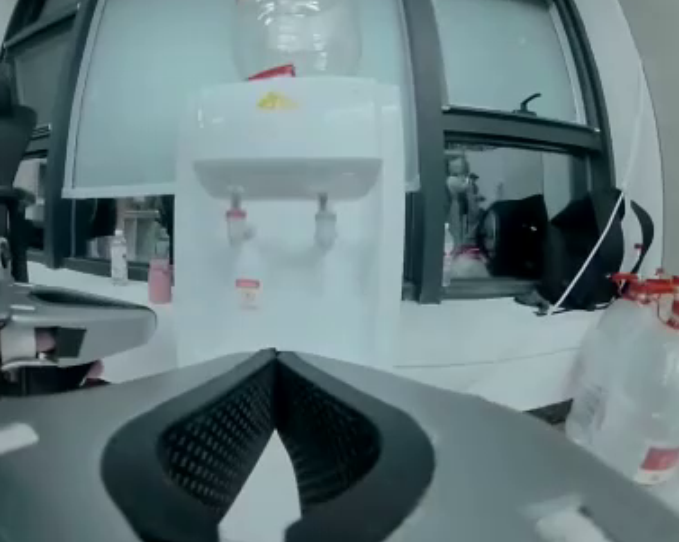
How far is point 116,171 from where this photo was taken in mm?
898

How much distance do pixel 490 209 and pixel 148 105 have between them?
5.119ft

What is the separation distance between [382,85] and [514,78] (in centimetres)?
111.8

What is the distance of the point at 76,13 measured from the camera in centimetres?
60.0

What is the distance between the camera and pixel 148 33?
0.761m

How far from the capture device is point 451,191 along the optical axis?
1.038 m

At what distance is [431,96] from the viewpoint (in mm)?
867

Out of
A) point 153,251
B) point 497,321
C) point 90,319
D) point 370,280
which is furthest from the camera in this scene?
point 153,251

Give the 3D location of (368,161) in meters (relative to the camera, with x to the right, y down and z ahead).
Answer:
(0.037, -0.126, 0.305)

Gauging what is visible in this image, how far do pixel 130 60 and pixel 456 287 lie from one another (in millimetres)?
1752

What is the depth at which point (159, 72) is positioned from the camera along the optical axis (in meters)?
0.817

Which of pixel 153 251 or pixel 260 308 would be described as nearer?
pixel 260 308

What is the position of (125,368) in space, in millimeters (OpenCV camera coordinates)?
(-664, 348, 703)

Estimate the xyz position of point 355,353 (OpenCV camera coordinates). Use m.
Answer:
(0.023, 0.112, 0.375)

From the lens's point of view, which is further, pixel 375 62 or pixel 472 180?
pixel 472 180

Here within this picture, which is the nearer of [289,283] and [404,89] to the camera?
[289,283]

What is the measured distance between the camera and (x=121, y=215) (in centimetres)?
98.0

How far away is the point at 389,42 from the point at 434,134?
43.3 centimetres

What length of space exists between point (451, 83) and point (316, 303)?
1.059m

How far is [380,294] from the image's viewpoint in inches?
13.41

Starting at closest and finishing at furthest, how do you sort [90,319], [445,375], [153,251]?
1. [90,319]
2. [445,375]
3. [153,251]

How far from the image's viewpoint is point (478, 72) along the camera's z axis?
92.1 centimetres

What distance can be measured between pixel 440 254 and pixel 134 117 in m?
1.393
